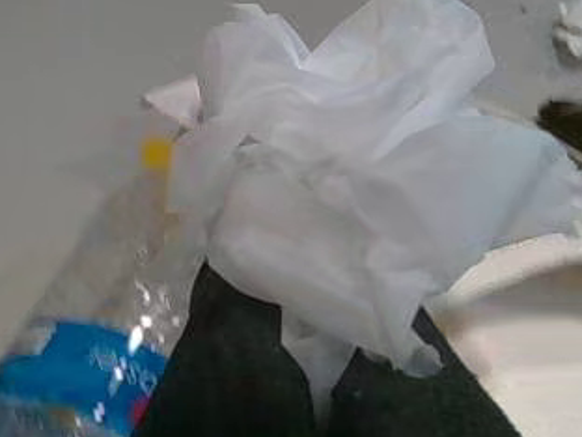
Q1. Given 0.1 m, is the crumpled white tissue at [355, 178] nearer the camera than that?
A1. yes

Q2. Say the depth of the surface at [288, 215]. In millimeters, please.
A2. 76 mm, roughly.

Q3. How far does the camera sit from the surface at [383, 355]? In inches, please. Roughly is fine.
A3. That's 3 in.

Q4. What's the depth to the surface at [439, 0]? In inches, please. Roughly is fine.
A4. Somewhere near 4 in.

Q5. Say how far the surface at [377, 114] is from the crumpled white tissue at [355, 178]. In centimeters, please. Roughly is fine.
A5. Straight line: 1 cm.

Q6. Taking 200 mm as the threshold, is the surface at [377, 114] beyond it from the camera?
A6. no

